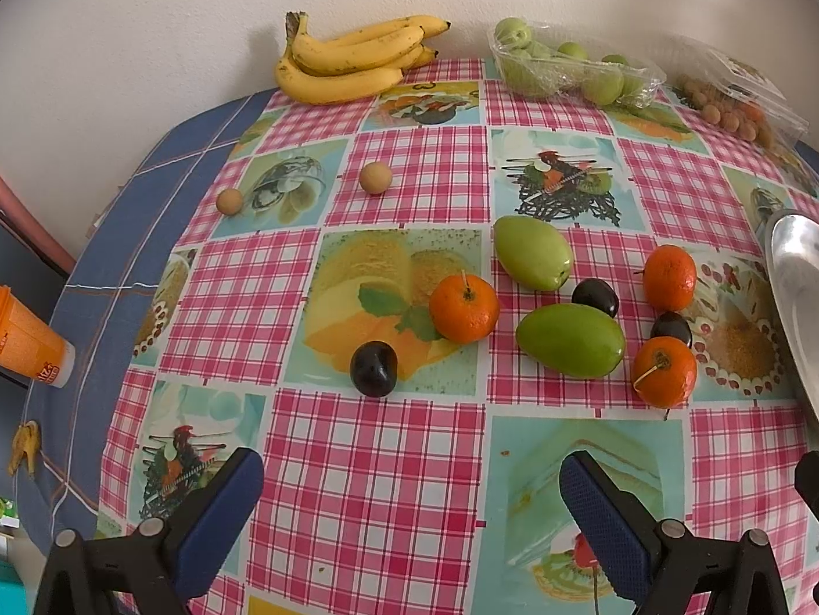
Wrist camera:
In the robot's view, is the orange at pixel (463, 308) narrower than 0.078 m?
Yep.
Toward the orange at pixel (463, 308), how far does the lone plum at pixel (374, 368) need to go in each camera direction: left/right, up/down, forward/back?
0.045 m to the right, 0.030 m up, 0.001 m back.
Is the lone plum narrow enough for a parallel gripper with a 0.04 m stroke?
Yep.
